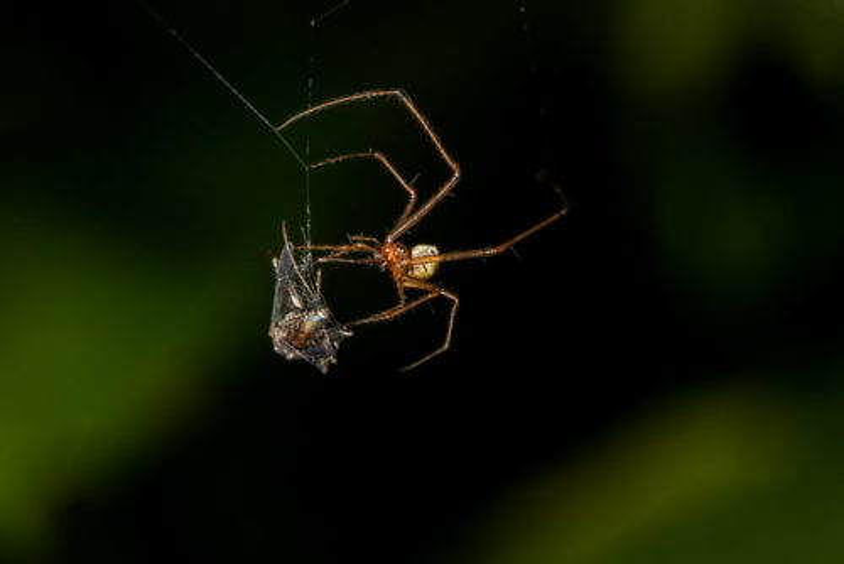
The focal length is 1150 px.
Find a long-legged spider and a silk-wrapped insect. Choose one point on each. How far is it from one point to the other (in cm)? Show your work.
Long-legged spider: at (392, 249), depth ≈ 9.2 cm
Silk-wrapped insect: at (302, 309), depth ≈ 8.3 cm
Gap across the image ≈ 0.8 cm
Depth gap = 9.2 - 8.3 = 0.9 cm
Distance = √(gap across the image² + depth gap²) = √(0.8² + 0.9²) = 1.2 cm
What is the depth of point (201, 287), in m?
0.084
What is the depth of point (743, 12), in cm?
9.1
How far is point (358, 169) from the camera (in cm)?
9.0
